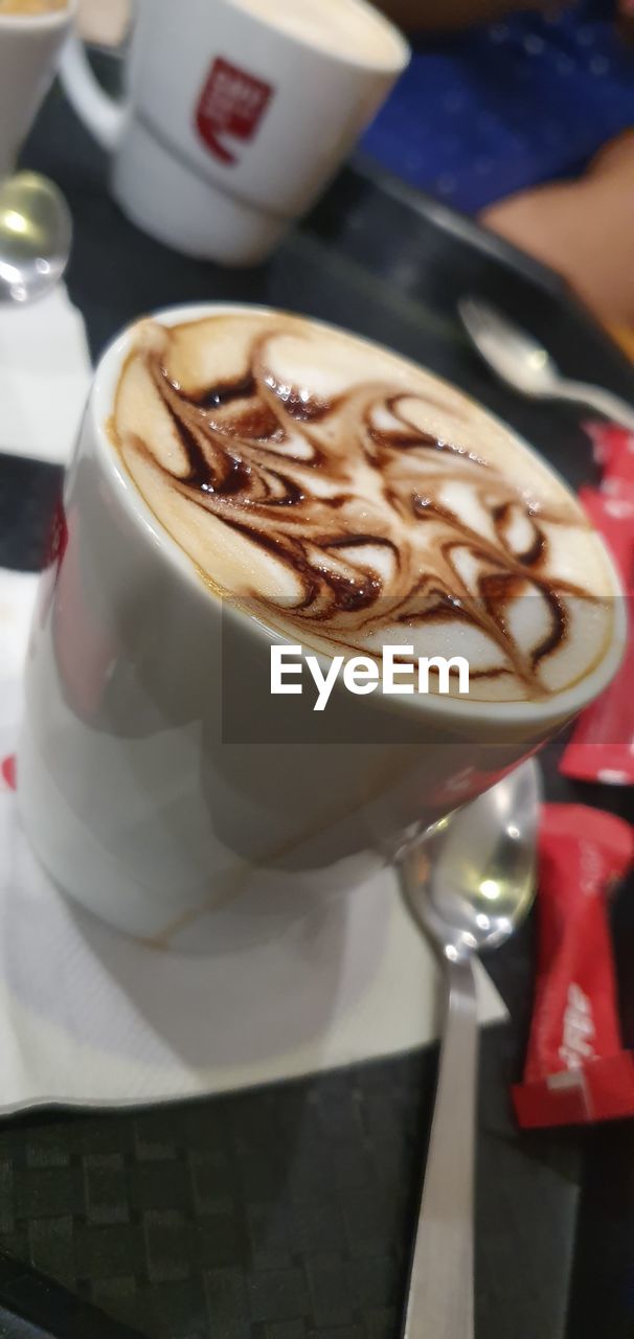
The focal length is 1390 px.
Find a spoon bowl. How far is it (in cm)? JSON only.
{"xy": [476, 869], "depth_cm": 29.5}
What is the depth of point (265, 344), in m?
0.254
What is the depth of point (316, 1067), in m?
0.251
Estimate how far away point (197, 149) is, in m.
0.380
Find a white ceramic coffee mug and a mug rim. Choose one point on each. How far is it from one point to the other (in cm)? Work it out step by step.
White ceramic coffee mug: at (167, 723), depth ≈ 20.8 cm
Mug rim: at (261, 628), depth ≈ 19.1 cm
Offset across the image ≈ 2.0 cm
Depth offset = 20.8 − 19.1 = 1.7 cm
Straight-line distance = √(offset across the image² + depth offset²) = √(2.0² + 1.7²) = 2.6 cm
